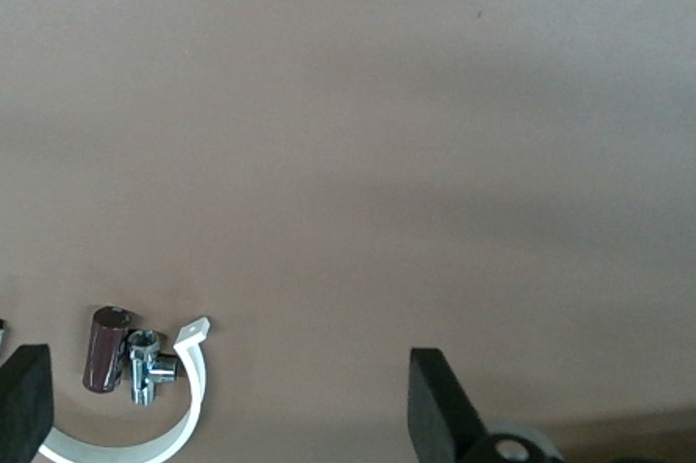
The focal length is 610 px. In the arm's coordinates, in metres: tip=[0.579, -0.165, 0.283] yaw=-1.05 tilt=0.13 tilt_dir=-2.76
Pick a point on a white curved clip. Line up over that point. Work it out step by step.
White curved clip: at (80, 457)
Where the gripper would land: (260, 149)
Gap right in the picture ≈ -0.157 m
Gap up in the picture ≈ -0.262 m
Picture right, in the arm's axes = (cos(yaw), sin(yaw)) = (cos(-1.05), sin(-1.05)) = (0.498, -0.867)
Picture up, in the arm's axes = (-sin(yaw), cos(yaw)) = (0.867, 0.498)
Move = gap right · picture right + gap up · picture up = -0.157 · (0.498, -0.867) + (-0.262) · (0.867, 0.498) = (-0.305, 0.006) m
New position = tip + move = (0.579, -0.165) + (-0.305, 0.006) = (0.274, -0.159) m
Distance to move = √((-0.305)² + 0.006²) = 0.305 m
Lined up before the move (within 0.02 m)? 0.305 ≥ 0.02, so no
